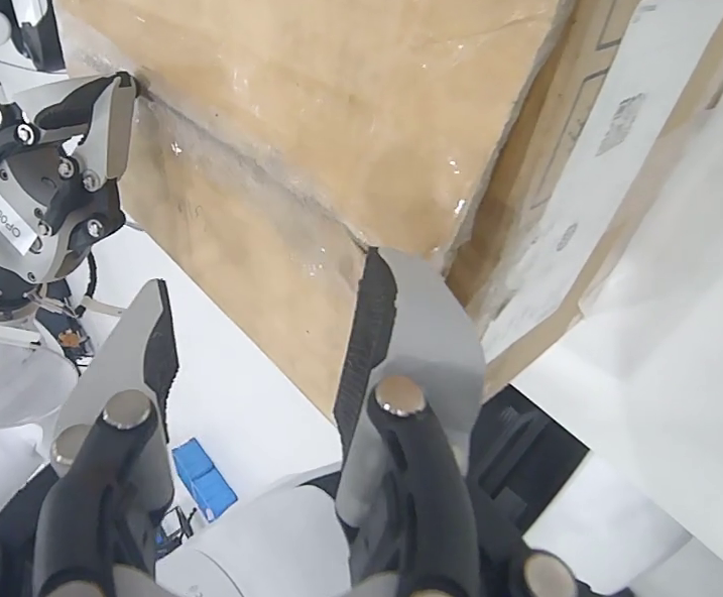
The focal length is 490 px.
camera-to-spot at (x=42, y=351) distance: 14.2 in
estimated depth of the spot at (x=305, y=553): 21.8 in
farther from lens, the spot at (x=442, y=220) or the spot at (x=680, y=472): the spot at (x=680, y=472)
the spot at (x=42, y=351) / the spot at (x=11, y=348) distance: 2.7 in
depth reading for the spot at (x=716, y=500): 11.6 in
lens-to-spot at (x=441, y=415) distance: 3.6 in
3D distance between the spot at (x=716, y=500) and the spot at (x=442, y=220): 11.0 in
